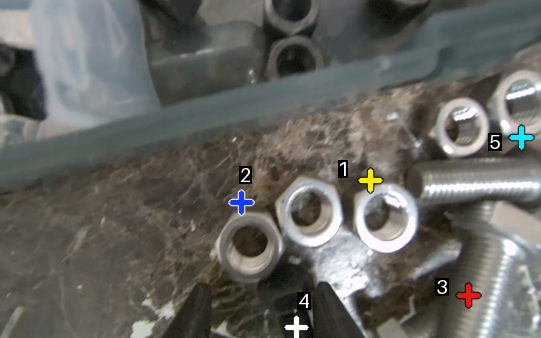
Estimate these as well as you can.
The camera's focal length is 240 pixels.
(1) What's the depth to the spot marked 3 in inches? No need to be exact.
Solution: 3 inches
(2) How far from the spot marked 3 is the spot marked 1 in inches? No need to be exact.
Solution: 2 inches
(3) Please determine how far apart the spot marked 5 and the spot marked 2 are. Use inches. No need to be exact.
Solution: 4 inches
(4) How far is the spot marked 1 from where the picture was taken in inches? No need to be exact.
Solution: 4 inches
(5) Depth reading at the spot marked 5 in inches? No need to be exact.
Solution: 4 inches
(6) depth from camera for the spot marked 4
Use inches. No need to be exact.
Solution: 4 inches
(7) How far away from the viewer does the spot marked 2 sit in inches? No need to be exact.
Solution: 4 inches
